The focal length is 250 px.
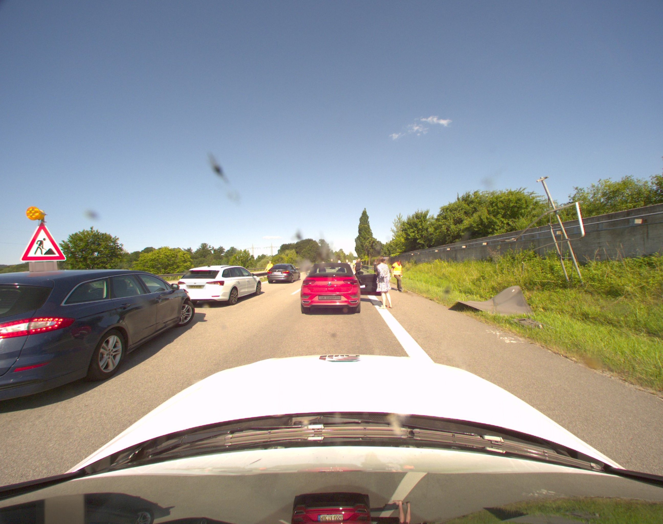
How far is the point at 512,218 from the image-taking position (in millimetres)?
15348

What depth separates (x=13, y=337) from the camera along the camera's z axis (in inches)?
97.7

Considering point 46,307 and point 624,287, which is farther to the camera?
point 624,287

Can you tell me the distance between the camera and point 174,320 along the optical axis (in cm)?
601

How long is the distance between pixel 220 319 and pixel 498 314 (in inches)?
291

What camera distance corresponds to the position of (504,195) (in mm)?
16116

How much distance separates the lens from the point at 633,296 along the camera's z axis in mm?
6051

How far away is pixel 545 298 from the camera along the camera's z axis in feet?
25.5

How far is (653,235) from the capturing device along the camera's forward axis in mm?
6875

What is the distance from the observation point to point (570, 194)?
11834mm

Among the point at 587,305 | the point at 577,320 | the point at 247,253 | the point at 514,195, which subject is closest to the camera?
the point at 577,320

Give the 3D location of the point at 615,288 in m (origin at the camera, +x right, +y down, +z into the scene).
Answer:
(7.37, 0.72, 6.54)

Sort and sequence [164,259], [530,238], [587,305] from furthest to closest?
[164,259] > [530,238] > [587,305]

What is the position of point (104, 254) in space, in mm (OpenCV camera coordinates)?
(-28974, -710, 31014)

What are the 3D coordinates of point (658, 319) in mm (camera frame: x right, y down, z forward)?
(6579, 1193, 5059)

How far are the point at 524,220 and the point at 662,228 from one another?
9431mm

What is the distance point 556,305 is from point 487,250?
26.5 feet

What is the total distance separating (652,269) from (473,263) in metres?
8.58

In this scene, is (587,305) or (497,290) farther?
(497,290)

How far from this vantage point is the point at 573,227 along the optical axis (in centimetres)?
901

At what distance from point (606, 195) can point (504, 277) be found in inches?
169

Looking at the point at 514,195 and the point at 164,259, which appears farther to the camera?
the point at 164,259

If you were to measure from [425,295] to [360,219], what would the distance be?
55.9 meters
